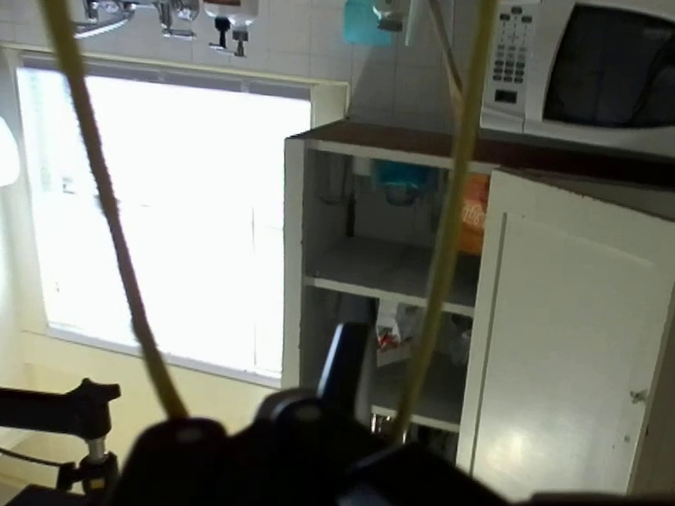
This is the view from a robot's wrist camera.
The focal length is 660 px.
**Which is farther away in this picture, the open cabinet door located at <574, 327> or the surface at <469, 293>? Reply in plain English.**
As for the open cabinet door located at <574, 327> and the surface at <469, 293>, the farther away is the surface at <469, 293>.

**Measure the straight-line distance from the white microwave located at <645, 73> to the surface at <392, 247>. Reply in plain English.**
distance from the white microwave located at <645, 73> to the surface at <392, 247> is roughly 81.4 centimeters

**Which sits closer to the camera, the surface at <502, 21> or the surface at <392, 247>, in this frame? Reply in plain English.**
Comparing the surface at <502, 21> with the surface at <392, 247>, the nearer to the camera is the surface at <502, 21>.

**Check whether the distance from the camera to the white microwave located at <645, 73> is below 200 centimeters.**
yes

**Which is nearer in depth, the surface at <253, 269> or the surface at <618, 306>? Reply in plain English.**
Looking at the surface at <253, 269> and the surface at <618, 306>, the camera sits closer to the surface at <618, 306>.

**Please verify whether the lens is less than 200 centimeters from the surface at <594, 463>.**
yes

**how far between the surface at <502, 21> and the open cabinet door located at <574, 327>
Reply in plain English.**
Between the surface at <502, 21> and the open cabinet door located at <574, 327>, the distance is 54.4 centimeters.

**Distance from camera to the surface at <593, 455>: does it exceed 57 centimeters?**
yes

